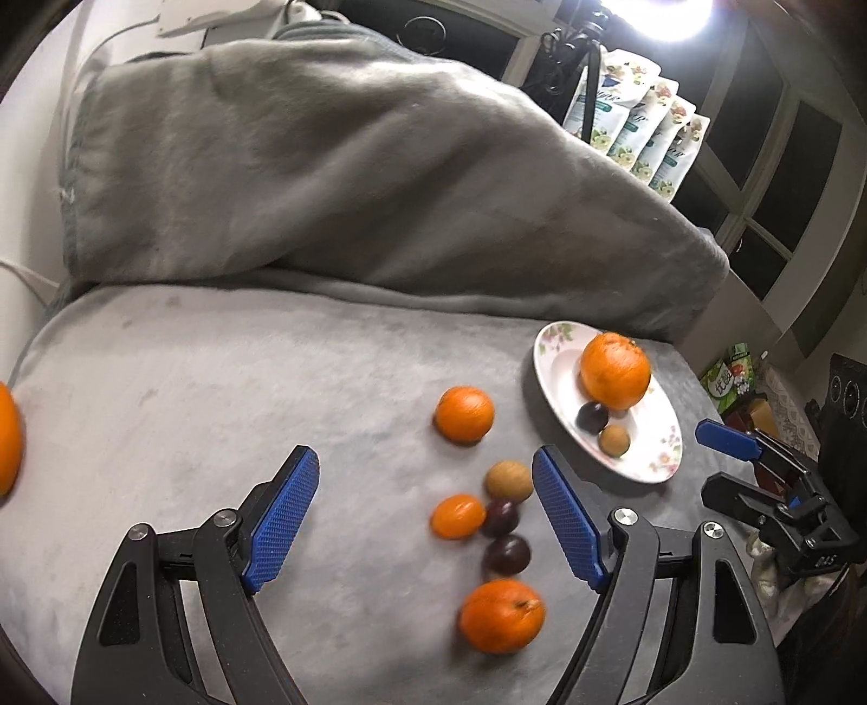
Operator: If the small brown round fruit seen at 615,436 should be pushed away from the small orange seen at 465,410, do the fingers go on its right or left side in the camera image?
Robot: left
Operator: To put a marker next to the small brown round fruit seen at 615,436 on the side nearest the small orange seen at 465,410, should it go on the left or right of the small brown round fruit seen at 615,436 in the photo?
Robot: left
